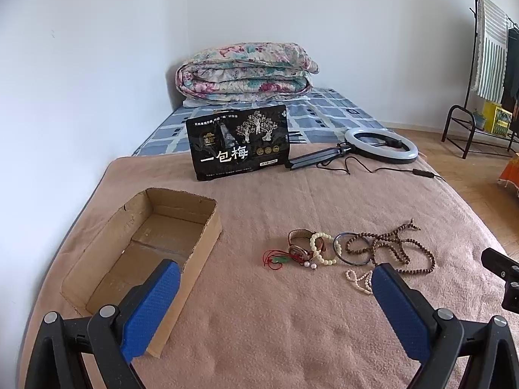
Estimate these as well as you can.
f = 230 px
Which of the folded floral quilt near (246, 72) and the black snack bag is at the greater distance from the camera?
The folded floral quilt.
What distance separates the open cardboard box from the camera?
About 36.8 cm.
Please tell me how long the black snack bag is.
About 23.5 cm.
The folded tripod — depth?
About 57.8 cm.
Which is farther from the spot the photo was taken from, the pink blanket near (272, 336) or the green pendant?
The green pendant.
